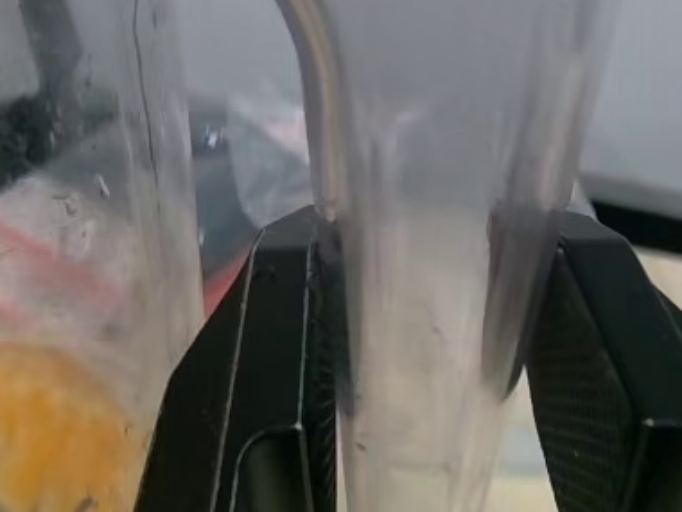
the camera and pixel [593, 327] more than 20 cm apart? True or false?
False

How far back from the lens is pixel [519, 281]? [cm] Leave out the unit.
7.8

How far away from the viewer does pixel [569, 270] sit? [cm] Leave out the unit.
7.4

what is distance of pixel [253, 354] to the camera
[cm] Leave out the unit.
6.5

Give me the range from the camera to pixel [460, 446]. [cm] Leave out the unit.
9.7

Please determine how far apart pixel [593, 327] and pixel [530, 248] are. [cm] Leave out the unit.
1.2

